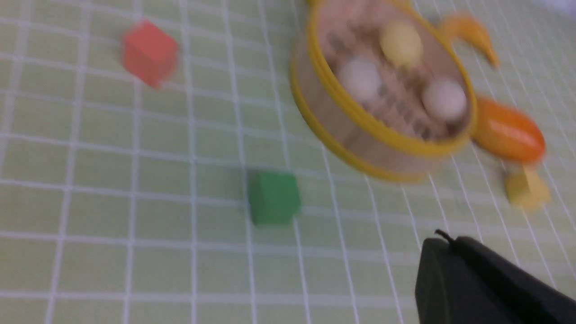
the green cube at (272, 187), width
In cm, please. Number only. 4.7
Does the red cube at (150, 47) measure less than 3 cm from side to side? nope
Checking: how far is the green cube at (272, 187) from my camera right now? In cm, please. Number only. 35.2
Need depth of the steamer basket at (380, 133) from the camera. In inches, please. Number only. 16.1
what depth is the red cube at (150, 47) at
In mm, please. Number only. 367
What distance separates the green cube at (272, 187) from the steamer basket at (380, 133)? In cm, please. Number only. 13.1
